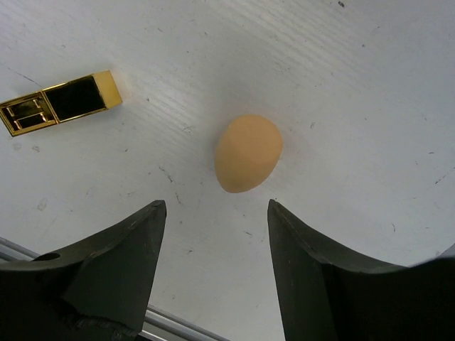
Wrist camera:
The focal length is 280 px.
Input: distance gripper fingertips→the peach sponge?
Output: 4.1 cm, roughly.
